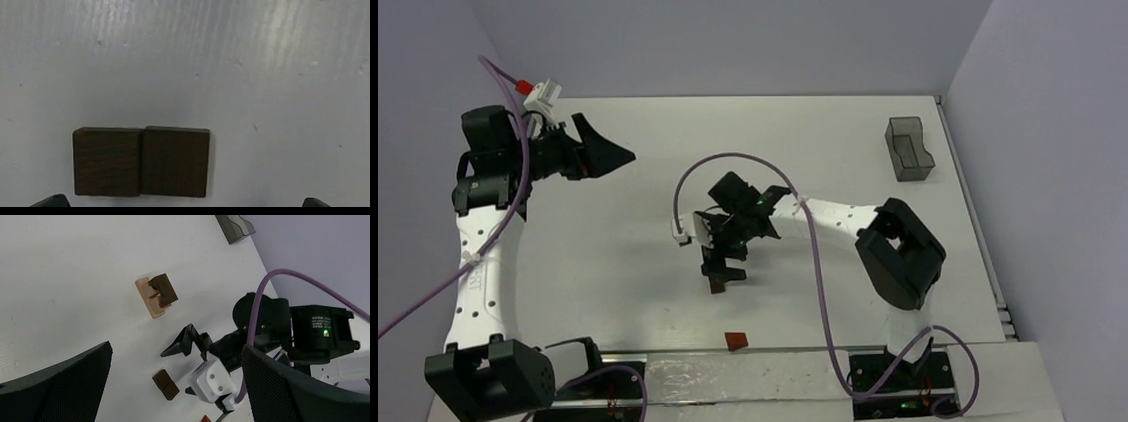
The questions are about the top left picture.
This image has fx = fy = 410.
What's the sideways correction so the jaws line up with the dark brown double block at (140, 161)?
Left: 2.0 centimeters
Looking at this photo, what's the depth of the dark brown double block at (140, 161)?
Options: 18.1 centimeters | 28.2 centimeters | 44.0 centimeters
18.1 centimeters
